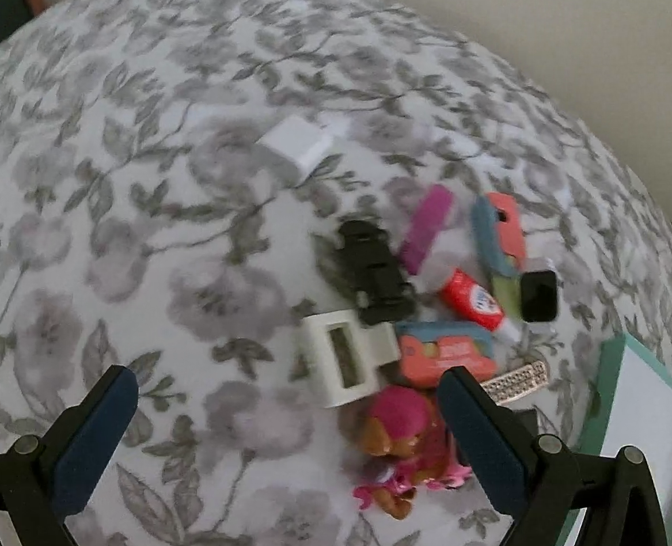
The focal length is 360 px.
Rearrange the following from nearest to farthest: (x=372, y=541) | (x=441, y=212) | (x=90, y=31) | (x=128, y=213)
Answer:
1. (x=372, y=541)
2. (x=128, y=213)
3. (x=441, y=212)
4. (x=90, y=31)

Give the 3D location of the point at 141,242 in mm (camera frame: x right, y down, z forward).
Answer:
(-130, -20, 212)

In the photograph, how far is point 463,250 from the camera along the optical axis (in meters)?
0.260

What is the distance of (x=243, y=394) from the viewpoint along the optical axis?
194 millimetres

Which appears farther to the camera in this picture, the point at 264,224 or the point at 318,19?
the point at 318,19

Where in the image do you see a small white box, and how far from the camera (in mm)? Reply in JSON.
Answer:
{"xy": [297, 146], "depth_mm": 233}

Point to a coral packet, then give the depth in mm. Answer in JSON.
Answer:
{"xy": [450, 353], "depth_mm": 208}

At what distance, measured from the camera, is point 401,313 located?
20.2 centimetres

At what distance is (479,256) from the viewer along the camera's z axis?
261 mm

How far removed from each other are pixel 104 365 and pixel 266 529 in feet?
0.466

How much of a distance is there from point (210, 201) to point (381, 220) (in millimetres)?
123

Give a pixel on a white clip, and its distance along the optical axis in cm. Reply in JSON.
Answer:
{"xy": [343, 356], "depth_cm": 19.7}

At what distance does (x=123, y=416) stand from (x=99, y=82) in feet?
1.103

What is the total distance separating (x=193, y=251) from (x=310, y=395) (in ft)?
0.387

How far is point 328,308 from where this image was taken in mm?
223

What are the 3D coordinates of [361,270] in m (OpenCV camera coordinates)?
(0.015, -0.001, 0.209)

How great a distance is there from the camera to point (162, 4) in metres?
0.321

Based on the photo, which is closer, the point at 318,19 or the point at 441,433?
the point at 441,433

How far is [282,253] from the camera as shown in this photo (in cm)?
23.0

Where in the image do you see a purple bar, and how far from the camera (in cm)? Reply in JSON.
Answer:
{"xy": [426, 229], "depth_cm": 25.0}

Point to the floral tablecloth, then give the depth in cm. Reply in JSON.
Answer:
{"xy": [58, 217], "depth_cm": 20.4}

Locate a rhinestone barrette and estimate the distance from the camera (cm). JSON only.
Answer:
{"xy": [519, 379], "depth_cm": 21.7}

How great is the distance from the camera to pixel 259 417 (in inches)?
7.54
